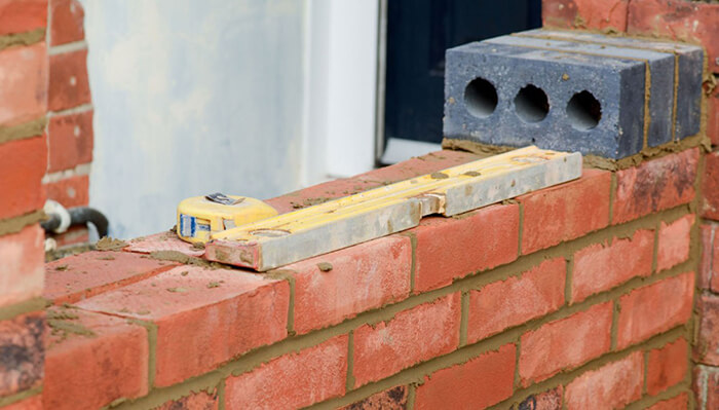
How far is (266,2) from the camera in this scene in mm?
4414

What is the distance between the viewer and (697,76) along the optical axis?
3.01 meters

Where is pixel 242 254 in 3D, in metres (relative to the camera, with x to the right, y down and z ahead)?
(-0.18, 0.08, 2.04)

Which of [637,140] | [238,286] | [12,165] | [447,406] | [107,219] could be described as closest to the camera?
[12,165]

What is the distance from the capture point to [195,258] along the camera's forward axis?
6.97 feet

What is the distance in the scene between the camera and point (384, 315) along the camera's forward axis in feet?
7.31

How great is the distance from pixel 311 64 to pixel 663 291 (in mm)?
1922

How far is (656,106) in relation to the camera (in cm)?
289

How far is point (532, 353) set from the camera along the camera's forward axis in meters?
2.62

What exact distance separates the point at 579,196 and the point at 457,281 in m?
0.42

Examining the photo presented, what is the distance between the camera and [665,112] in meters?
2.92

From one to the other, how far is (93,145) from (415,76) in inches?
45.9

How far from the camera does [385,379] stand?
2.25 m

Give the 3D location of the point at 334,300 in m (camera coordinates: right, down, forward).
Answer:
(-0.04, 0.15, 2.11)

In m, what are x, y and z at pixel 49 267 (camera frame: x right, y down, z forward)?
(-0.48, 0.10, 2.06)

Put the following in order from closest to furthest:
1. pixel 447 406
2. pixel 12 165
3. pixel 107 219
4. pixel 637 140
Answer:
pixel 12 165 < pixel 447 406 < pixel 637 140 < pixel 107 219

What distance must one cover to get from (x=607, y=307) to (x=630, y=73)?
501 millimetres

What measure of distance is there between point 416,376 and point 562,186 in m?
0.55

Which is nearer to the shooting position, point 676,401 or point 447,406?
point 447,406

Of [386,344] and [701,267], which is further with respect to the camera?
[701,267]

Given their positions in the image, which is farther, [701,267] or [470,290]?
[701,267]

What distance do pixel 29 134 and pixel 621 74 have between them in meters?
1.53

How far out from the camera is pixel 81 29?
3.88 meters
